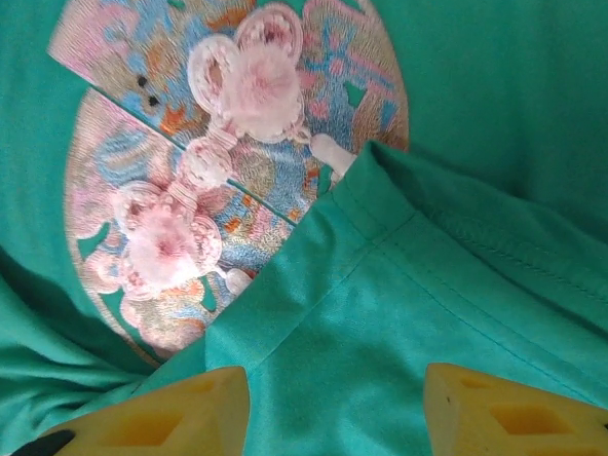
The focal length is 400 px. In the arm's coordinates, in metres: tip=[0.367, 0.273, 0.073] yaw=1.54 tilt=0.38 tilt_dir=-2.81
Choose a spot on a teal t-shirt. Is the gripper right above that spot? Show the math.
Teal t-shirt: pixel (491, 251)
Spot straight below the gripper: (355, 317)
Offset right in the picture: about 0.047 m
Offset up in the picture: about 0.023 m
Picture right, in the arm's axes = (cos(yaw), sin(yaw)) = (cos(1.54), sin(1.54)) = (0.031, 1.000)
Picture up, in the arm's axes = (-sin(yaw), cos(yaw)) = (-1.000, 0.031)
Move = offset right * picture right + offset up * picture up = 0.047 * (0.031, 1.000) + 0.023 * (-1.000, 0.031) = (-0.022, 0.048) m
New position = tip + move = (0.367, 0.273) + (-0.022, 0.048) = (0.345, 0.321) m
Distance to move = sqrt((-0.022)^2 + 0.048^2) = 0.053 m
Lined up (within 0.02 m)? 0.053 >= 0.02, so no
